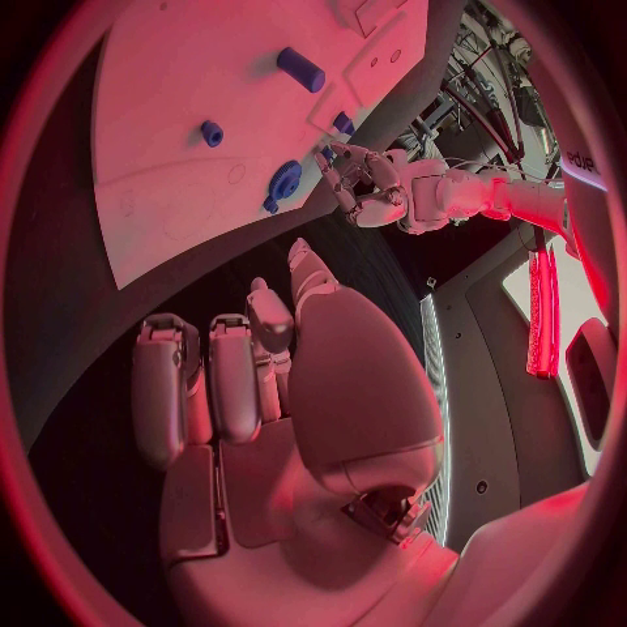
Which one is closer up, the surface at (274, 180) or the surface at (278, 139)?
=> I'd say the surface at (278, 139).
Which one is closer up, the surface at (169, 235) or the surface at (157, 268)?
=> I'd say the surface at (169, 235).
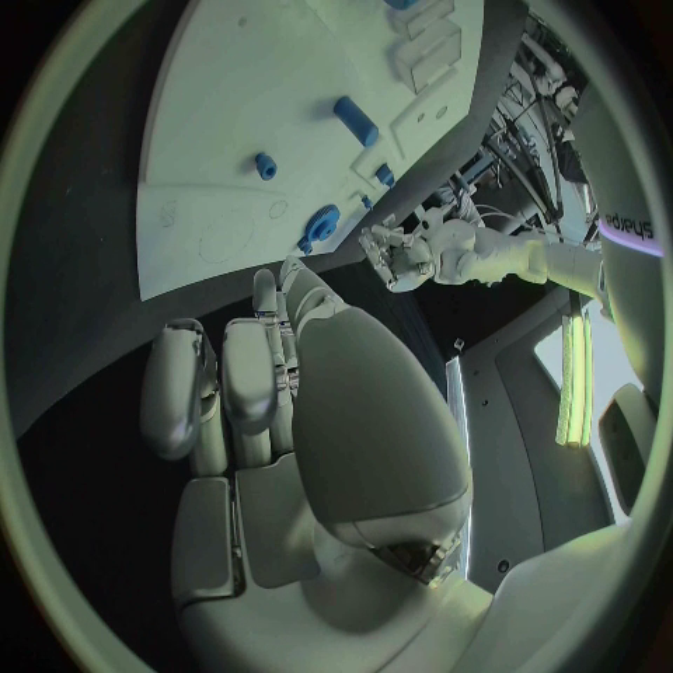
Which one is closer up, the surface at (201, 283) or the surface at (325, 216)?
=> I'd say the surface at (201, 283).
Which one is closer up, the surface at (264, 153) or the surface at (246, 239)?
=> I'd say the surface at (264, 153).
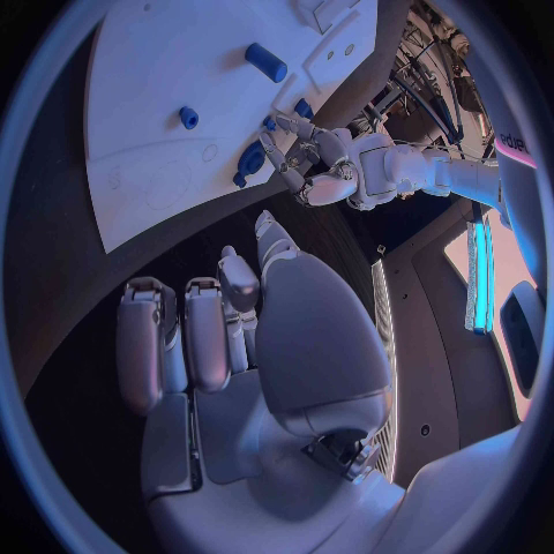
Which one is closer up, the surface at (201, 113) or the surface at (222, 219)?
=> I'd say the surface at (201, 113).
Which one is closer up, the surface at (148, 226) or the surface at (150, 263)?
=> I'd say the surface at (148, 226).
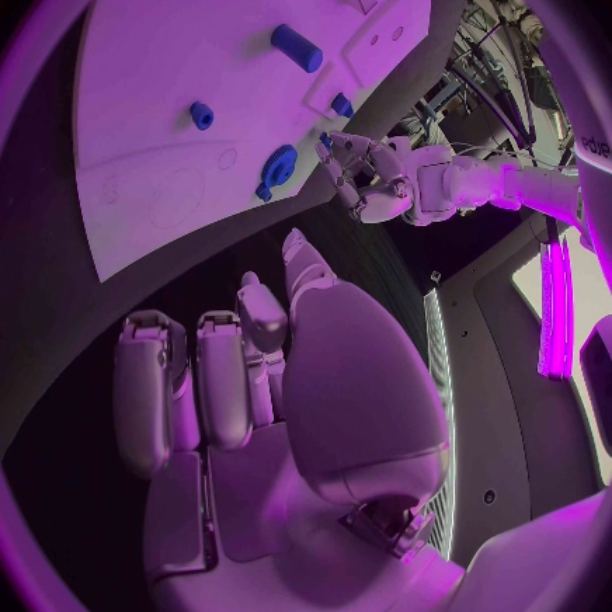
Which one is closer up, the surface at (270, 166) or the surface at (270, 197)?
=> I'd say the surface at (270, 166).
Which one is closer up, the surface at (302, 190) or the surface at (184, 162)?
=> I'd say the surface at (184, 162).
